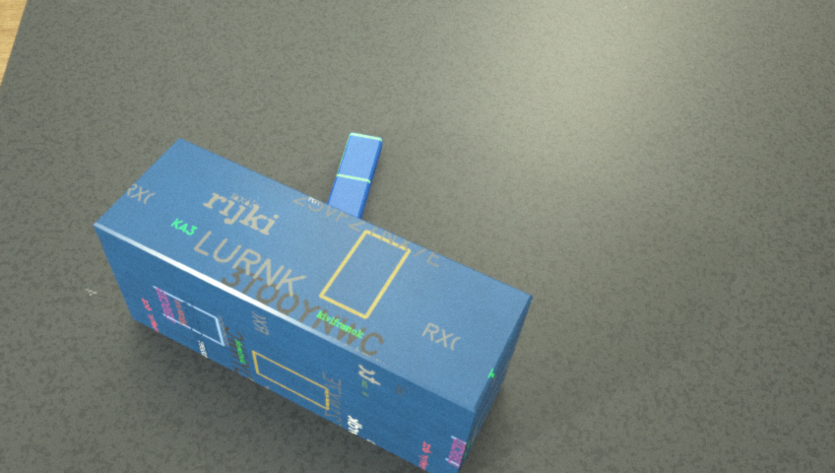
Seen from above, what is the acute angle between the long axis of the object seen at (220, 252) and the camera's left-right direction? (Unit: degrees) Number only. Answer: 27
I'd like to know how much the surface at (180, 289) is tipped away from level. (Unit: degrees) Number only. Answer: 90
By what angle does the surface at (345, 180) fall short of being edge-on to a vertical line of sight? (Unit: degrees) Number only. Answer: 90
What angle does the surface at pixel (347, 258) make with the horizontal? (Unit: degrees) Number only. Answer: 0
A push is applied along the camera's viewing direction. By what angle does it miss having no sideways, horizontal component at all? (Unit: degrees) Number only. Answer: 37
